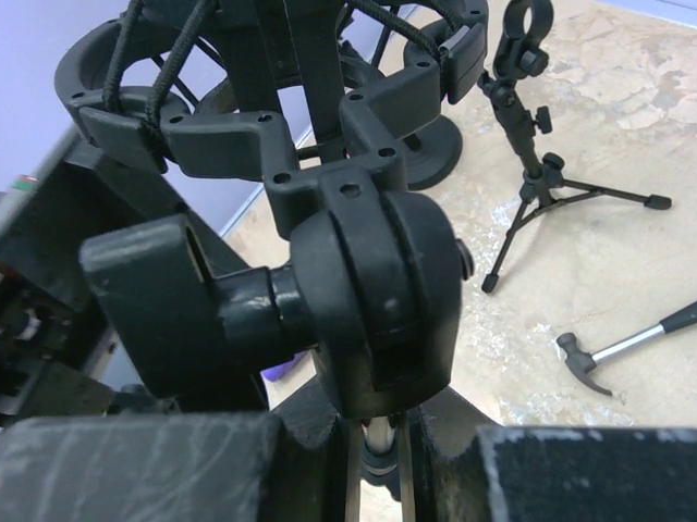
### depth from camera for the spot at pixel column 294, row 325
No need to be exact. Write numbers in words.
Three inches.

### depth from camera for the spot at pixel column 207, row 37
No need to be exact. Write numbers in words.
Five inches.

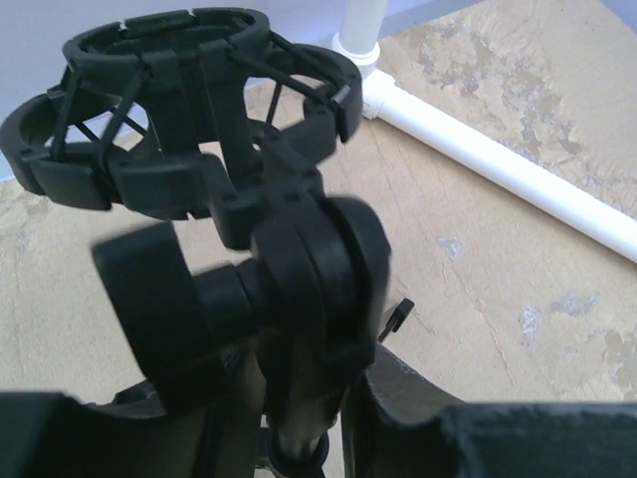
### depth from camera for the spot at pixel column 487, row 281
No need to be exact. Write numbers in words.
Eleven inches.

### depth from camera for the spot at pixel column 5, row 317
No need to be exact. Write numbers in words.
Nine inches.

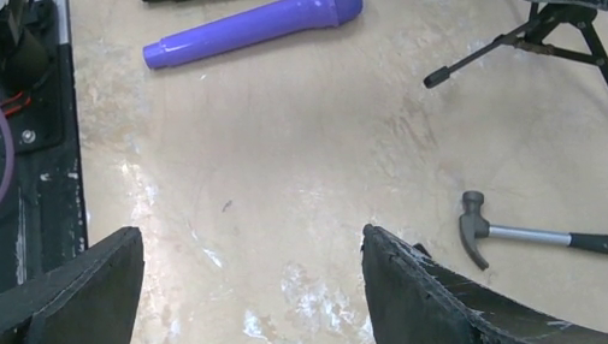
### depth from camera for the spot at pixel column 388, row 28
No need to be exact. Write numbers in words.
Twenty-two inches.

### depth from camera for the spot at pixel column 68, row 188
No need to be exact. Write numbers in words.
Twenty inches.

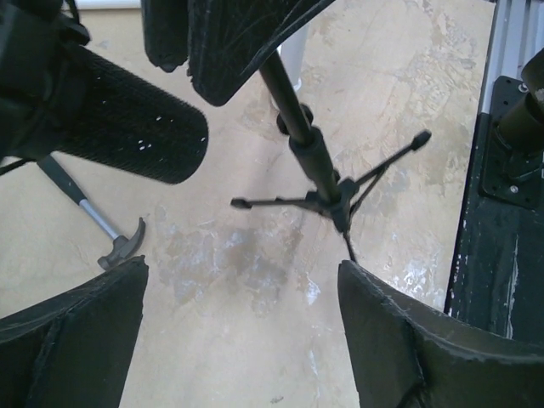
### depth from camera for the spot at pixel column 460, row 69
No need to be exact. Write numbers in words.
Twenty-one inches.

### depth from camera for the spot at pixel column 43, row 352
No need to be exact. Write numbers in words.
Three inches.

